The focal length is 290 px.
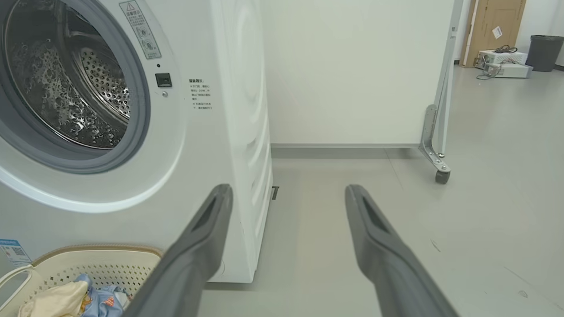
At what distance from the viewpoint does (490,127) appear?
141.0 centimetres

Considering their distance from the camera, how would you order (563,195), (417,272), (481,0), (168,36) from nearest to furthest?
(417,272), (168,36), (563,195), (481,0)

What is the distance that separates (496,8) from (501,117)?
1557 millimetres

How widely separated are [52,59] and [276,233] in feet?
2.190

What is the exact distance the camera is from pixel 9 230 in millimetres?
562

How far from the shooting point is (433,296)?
0.065 meters

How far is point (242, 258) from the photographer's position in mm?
565

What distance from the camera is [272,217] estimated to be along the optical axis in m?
0.847

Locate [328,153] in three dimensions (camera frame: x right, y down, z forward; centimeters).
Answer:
(19.5, -2.3, 123.6)

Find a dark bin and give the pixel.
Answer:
[544,52]

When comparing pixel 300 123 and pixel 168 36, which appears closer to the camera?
pixel 168 36

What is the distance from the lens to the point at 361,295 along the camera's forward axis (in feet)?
1.939

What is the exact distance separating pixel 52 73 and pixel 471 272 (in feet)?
3.420

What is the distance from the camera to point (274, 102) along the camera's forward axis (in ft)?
3.485

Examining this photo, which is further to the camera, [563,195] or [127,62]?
[563,195]

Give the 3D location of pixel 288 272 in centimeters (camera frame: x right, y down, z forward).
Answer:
(1.5, 26.9, 65.7)

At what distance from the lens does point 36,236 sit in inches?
22.21

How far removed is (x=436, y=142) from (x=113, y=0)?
1.090 meters

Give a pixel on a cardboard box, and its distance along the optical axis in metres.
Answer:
(494, 23), 2.552 metres
